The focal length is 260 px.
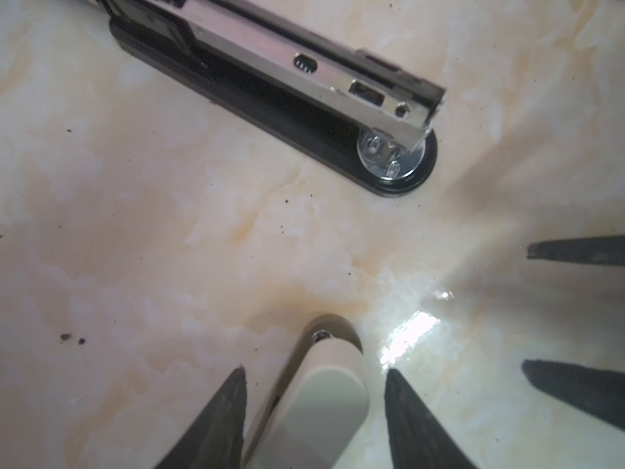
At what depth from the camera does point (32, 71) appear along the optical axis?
0.407ft

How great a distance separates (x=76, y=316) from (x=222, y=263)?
71mm

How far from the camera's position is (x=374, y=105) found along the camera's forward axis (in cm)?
8.7

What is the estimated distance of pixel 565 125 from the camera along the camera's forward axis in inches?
4.63

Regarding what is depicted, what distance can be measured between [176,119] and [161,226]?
4.7 centimetres

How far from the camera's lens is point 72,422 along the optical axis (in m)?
0.12

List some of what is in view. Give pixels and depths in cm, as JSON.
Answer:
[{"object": "small beige stapler", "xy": [326, 401], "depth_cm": 8.1}]

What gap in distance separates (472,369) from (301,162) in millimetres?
116

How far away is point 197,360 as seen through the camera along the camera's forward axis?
0.12 m

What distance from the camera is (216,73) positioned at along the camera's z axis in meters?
0.11

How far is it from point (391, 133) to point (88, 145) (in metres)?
0.14

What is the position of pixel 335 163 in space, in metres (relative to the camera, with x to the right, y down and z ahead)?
(0.010, -0.029, 0.114)

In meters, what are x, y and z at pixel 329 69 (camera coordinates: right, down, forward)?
(0.006, -0.053, 0.091)

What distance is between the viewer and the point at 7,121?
0.12m

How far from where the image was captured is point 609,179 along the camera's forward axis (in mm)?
117
